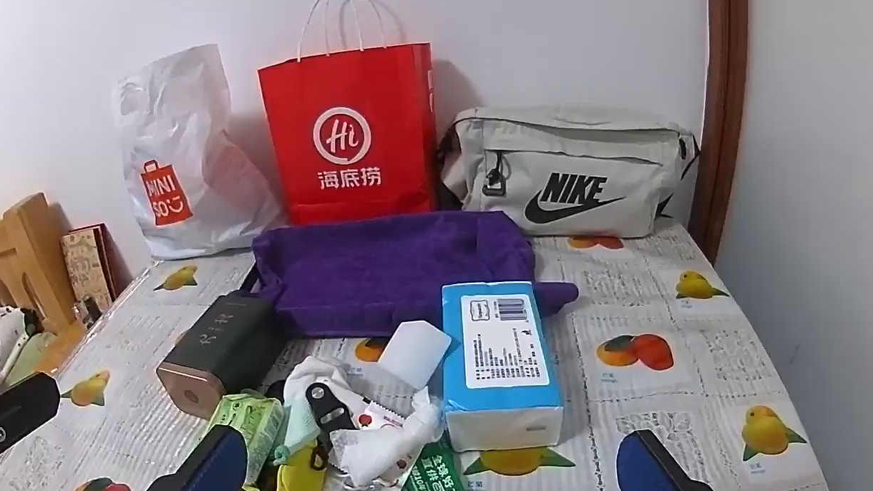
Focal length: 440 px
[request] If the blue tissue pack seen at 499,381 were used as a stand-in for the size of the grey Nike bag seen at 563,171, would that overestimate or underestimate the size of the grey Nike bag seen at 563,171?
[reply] underestimate
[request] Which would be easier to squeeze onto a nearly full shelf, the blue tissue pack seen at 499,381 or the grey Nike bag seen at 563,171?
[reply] the blue tissue pack
